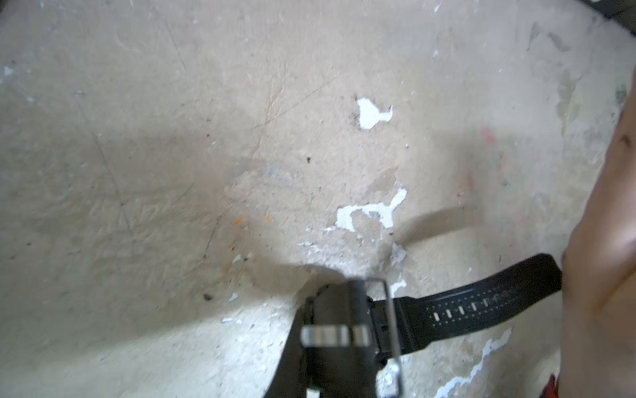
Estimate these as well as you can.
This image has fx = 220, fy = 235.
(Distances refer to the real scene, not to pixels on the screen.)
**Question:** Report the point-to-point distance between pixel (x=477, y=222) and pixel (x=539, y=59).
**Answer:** Around 187 millimeters, point to point.

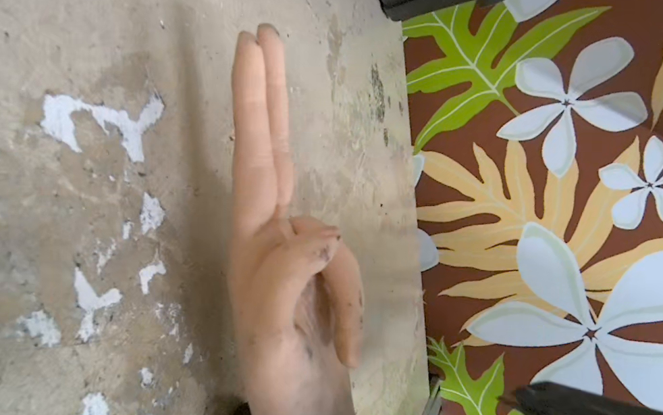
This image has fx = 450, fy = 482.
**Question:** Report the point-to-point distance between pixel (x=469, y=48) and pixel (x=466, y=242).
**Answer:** Around 250 millimeters, point to point.

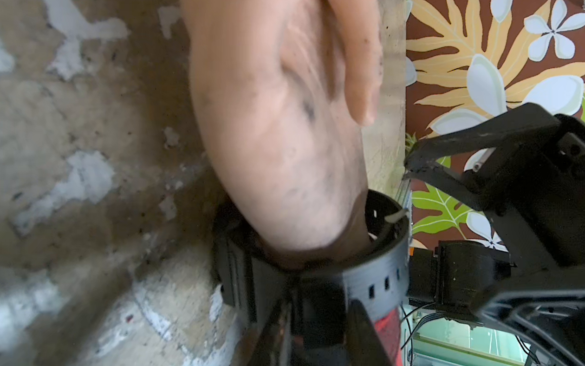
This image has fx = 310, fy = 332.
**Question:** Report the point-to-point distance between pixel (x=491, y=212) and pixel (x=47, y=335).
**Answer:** Around 206 millimeters, point to point.

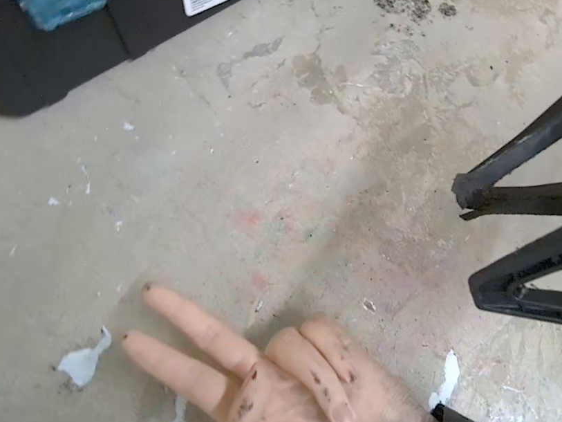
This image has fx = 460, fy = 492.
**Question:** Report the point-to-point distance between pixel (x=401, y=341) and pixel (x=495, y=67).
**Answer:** Around 262 millimeters, point to point.

